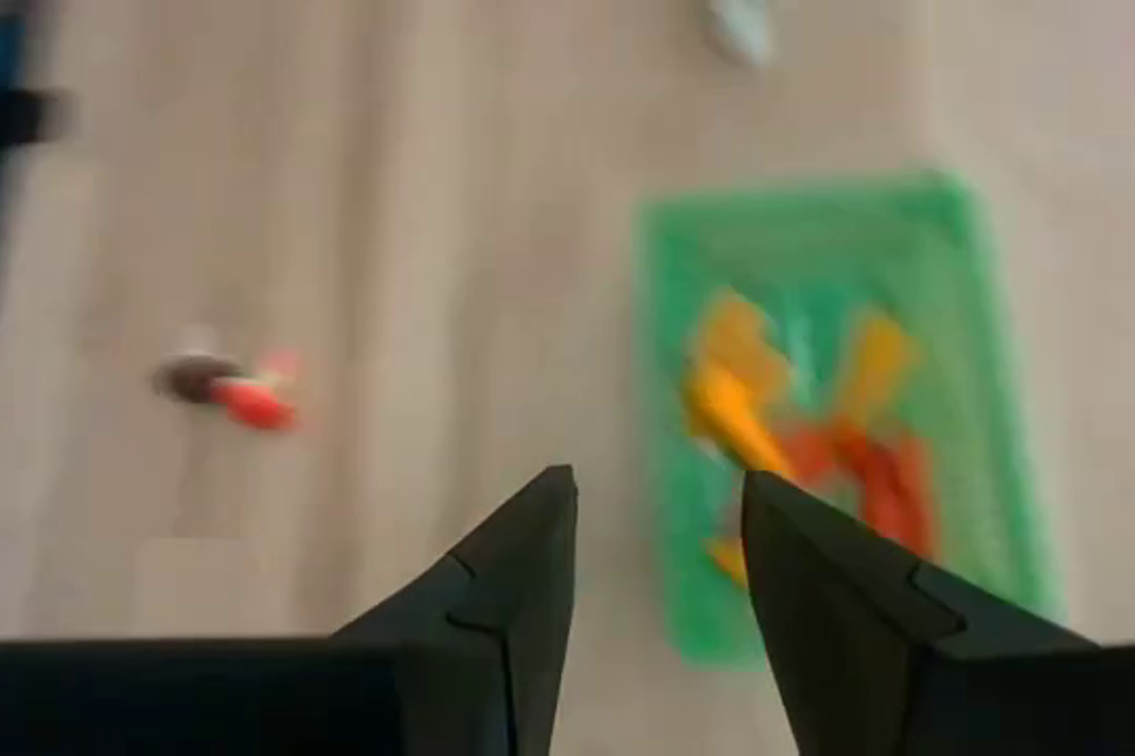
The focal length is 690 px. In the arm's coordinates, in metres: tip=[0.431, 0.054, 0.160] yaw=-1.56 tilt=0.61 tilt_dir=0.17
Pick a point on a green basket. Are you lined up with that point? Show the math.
Green basket: pixel (833, 248)
Where the gripper would land, going straight down: (678, 528)
Offset right in the picture ≈ 0.061 m
Offset up in the picture ≈ 0.102 m
Picture right, in the arm's axes = (cos(yaw), sin(yaw)) = (cos(-1.56), sin(-1.56)) = (0.011, -1.000)
Picture up, in the arm's axes = (-sin(yaw), cos(yaw)) = (1.000, 0.011)
Move = offset right × picture right + offset up × picture up = 0.061 × (0.011, -1.000) + 0.102 × (1.000, 0.011) = (0.103, -0.060) m
Target = tip + move = (0.431, 0.054) + (0.103, -0.060) = (0.534, -0.006) m
Distance to move = √(0.103² + (-0.060)²) = 0.119 m
Lined up (within 0.02 m)? 0.119 ≥ 0.02, so no
